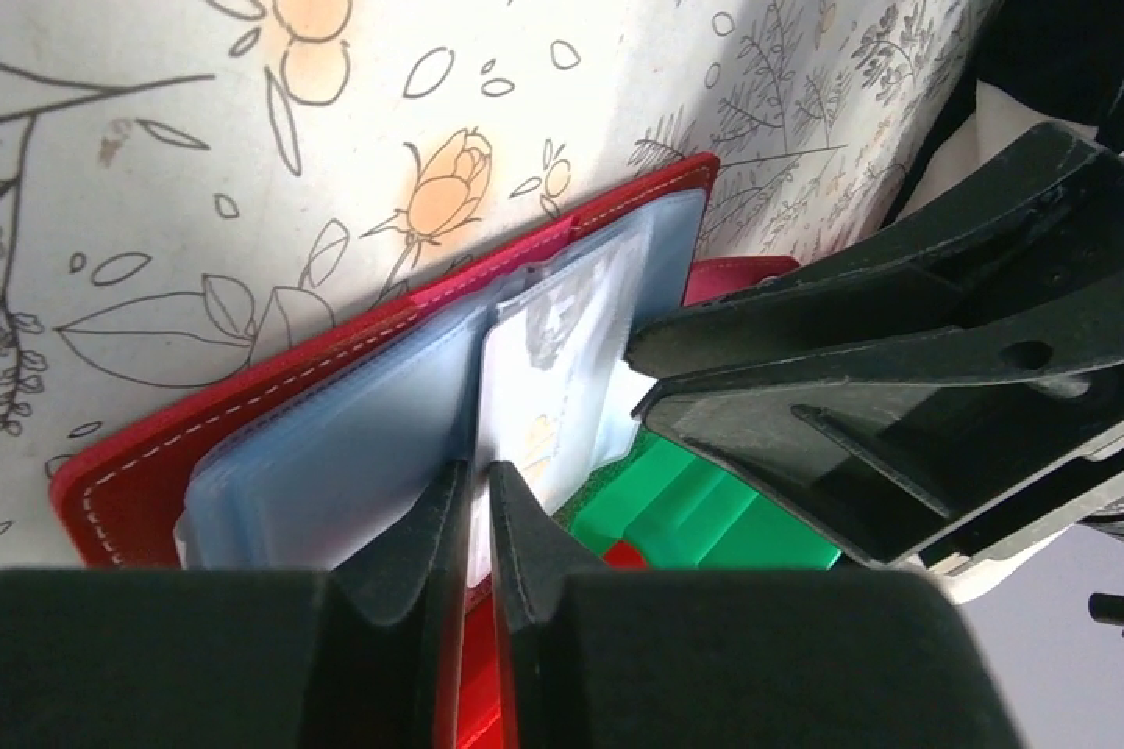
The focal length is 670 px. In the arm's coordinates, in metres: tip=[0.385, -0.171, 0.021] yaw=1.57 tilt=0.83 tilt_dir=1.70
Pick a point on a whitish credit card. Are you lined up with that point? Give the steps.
Whitish credit card: at (559, 367)
Where the gripper would land if it went straight down: (480, 466)
Gap right in the image ≈ 0.025 m
Gap up in the image ≈ 0.013 m
Image right, in the arm's axes = (cos(yaw), sin(yaw)) = (cos(1.57), sin(1.57)) = (0.001, 1.000)
Image up, in the arm's axes = (-sin(yaw), cos(yaw)) = (-1.000, 0.001)
Move = gap right × image right + gap up × image up = 0.025 × (0.001, 1.000) + 0.013 × (-1.000, 0.001) = (-0.013, 0.025) m
Goal = tip + move = (0.385, -0.171) + (-0.013, 0.025) = (0.372, -0.146) m
Distance to move = √((-0.013)² + 0.025²) = 0.028 m
Lined up (within 0.02 m)? 0.028 ≥ 0.02, so no
